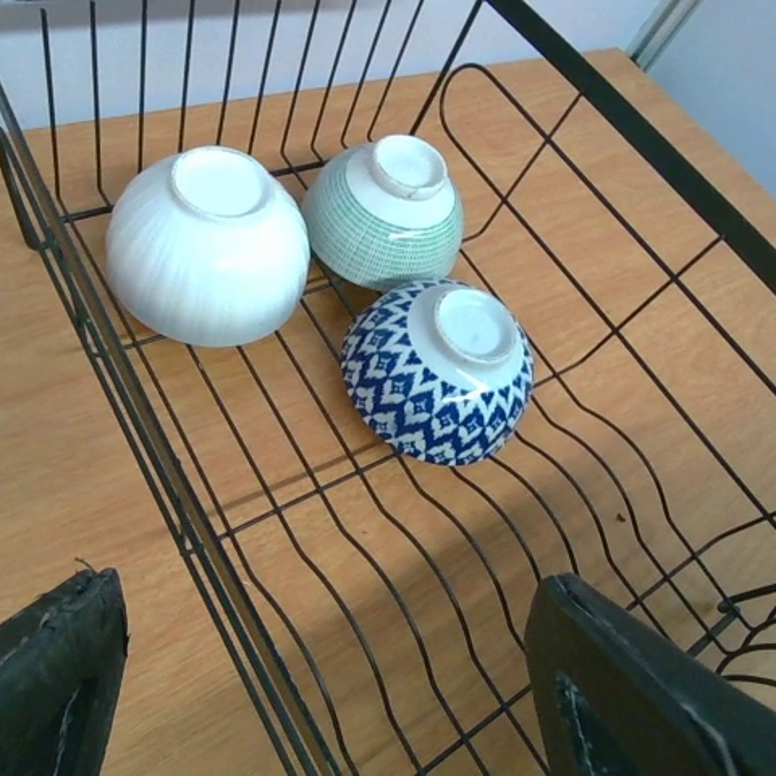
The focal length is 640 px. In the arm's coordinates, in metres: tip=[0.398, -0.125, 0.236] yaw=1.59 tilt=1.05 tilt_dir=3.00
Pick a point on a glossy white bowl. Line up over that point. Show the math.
Glossy white bowl: pixel (206, 233)
Going straight down, the gripper lands at: (189, 729)
Offset right in the image ≈ -0.027 m (as if seen from straight overhead; perspective puts the point's pixel right of the landing spot)
Offset up in the image ≈ 0.213 m
Image right, in the arm's axes = (cos(yaw), sin(yaw)) = (cos(1.59), sin(1.59)) = (-0.019, 1.000)
Image up, in the arm's axes = (-sin(yaw), cos(yaw)) = (-1.000, -0.019)
Move = offset right · image right + offset up · image up = -0.027 · (-0.019, 1.000) + 0.213 · (-1.000, -0.019) = (-0.212, -0.031) m
New position = tip + move = (0.398, -0.125) + (-0.212, -0.031) = (0.186, -0.156) m
Length of the move = √((-0.212)² + (-0.031)²) = 0.214 m
Lined up before moving (within 0.02 m)? 0.214 ≥ 0.02, so no
